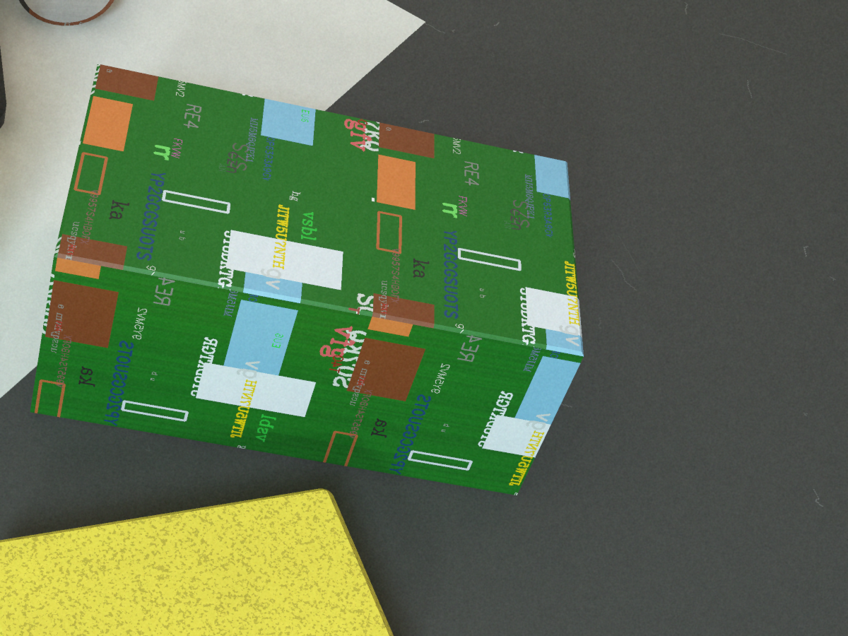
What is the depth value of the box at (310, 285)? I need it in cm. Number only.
42.5
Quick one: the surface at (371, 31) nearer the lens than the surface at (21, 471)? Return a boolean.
False
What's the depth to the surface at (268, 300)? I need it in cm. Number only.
42.0
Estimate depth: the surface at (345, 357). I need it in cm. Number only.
43.5
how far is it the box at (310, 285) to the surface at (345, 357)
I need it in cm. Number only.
2.2
